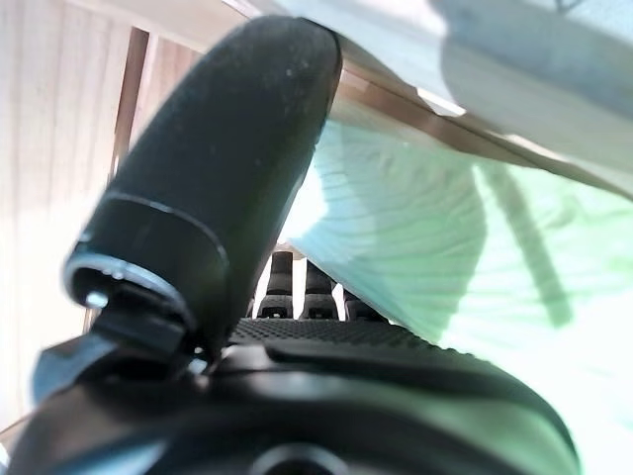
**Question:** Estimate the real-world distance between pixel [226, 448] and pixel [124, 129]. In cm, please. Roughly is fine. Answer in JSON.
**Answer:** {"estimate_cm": 17}

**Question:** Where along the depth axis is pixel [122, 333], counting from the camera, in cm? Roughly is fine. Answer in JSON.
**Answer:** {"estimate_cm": 5}

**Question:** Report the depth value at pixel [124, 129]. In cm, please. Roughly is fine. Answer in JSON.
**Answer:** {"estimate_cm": 16}

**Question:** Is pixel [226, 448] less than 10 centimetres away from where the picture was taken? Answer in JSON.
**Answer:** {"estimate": true}

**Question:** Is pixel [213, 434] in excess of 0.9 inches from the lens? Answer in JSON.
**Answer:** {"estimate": true}

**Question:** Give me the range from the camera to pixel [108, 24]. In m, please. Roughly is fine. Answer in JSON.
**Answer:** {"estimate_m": 0.13}

